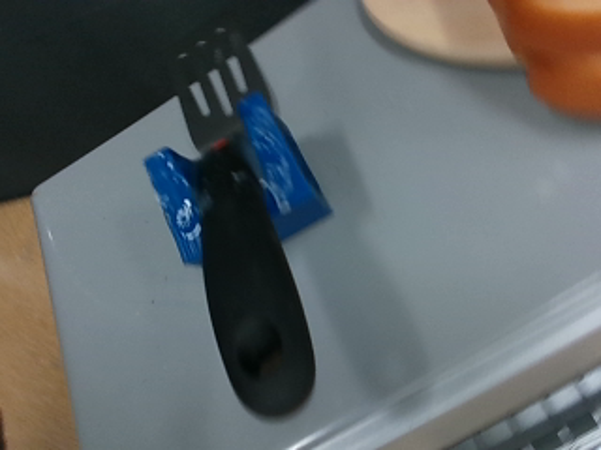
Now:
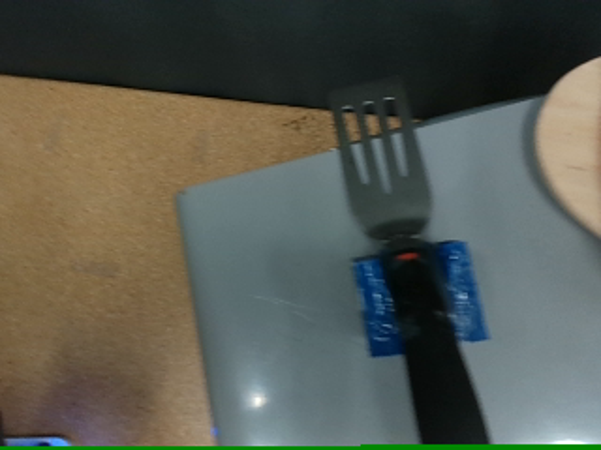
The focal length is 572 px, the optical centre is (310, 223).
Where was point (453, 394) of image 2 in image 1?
[243, 245]
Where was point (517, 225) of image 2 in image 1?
[369, 93]
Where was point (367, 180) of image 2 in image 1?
[207, 112]
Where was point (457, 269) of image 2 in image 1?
[255, 124]
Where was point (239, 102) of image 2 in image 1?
hidden
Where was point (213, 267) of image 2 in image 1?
[66, 255]
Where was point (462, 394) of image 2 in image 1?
[254, 241]
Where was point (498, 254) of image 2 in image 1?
[355, 129]
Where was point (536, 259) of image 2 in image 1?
[397, 118]
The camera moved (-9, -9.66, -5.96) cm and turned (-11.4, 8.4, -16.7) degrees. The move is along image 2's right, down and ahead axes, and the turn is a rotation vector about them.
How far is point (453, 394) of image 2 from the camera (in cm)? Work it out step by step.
Same point in image 1: (243, 245)
Lens distortion: small
Without the rotation = (243, 245) rotated by (11.4, -8.4, 16.7) degrees = (168, 97)
Shift in y = 97 - 394 = -297 px
Pixels from centre = 97 - 223 = -126 px
Depth = (focal length * move down - pixels from centre * move ahead) / shift = (572 * (-9.66) - (-126) * (-5.96)) / (-297) = (-5525.52 - 750.96) / (-297) = -6276.48 / (-297) = 21.1 cm
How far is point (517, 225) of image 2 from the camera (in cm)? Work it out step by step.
Same point in image 1: (369, 93)
Lens distortion: small
Without the rotation = (369, 93) rotated by (11.4, -8.4, 16.7) degrees = (341, -19)
Shift in y = -19 - 225 = -244 px
Pixels from centre = -19 - 223 = -242 px
Depth = (focal length * move down - pixels from centre * move ahead) / shift = (572 * (-9.66) - (-242) * (-5.96)) / (-244) = (-5525.52 - 1442.32) / (-244) = -6967.84 / (-244) = 28.6 cm
